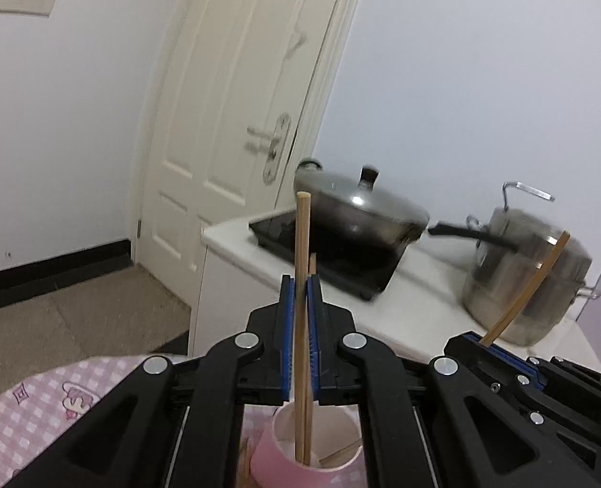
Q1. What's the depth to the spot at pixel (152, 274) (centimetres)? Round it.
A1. around 155 centimetres

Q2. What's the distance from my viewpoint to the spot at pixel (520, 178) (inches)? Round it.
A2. around 26 inches

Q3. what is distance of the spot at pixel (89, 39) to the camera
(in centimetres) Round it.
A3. around 81 centimetres

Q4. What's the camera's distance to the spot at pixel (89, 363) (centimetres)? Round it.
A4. around 28 centimetres

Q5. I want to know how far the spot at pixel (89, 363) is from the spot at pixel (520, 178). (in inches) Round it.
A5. around 40 inches

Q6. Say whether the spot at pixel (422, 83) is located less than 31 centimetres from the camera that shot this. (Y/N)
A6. N

